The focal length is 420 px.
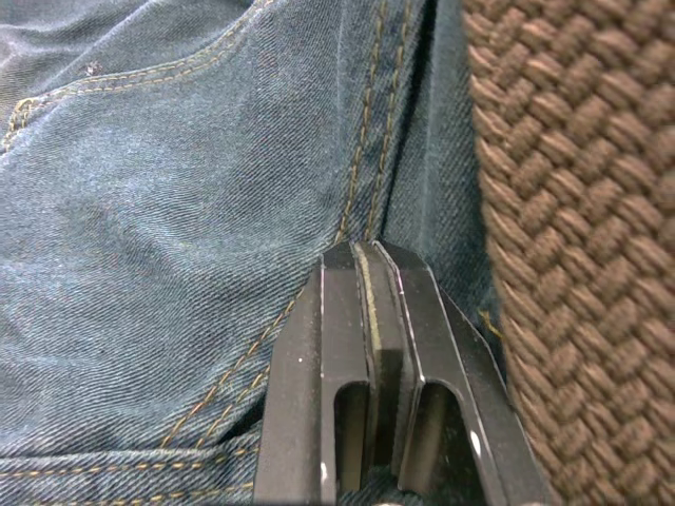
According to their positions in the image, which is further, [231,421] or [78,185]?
[78,185]

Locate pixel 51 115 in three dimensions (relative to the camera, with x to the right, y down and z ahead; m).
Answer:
(-0.108, -0.051, 0.155)

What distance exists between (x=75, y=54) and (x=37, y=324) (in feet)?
0.434

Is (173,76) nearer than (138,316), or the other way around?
(138,316)

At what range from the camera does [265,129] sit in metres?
0.115

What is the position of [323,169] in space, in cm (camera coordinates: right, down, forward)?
(-0.3, -2.0, 10.1)

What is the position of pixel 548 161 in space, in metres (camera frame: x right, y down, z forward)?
(0.029, -0.012, 0.055)

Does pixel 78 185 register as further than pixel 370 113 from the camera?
Yes

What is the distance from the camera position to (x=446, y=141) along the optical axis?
7.5 cm

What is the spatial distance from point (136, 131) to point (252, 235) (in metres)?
0.077

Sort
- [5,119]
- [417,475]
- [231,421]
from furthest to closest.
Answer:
[5,119], [231,421], [417,475]

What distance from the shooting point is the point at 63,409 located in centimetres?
8.8

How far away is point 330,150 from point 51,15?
18.7 centimetres

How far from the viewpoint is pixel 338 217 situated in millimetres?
95

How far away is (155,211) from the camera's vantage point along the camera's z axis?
0.368ft

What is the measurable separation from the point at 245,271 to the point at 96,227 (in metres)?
0.061

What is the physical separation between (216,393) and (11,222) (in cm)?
9.9

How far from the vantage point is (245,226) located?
10.2cm

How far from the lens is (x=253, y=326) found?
0.087 metres

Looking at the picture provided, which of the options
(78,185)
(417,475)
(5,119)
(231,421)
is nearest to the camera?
(417,475)

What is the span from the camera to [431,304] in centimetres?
6.6

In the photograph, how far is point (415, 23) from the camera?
8.7 centimetres

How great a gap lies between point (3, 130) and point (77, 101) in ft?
0.111
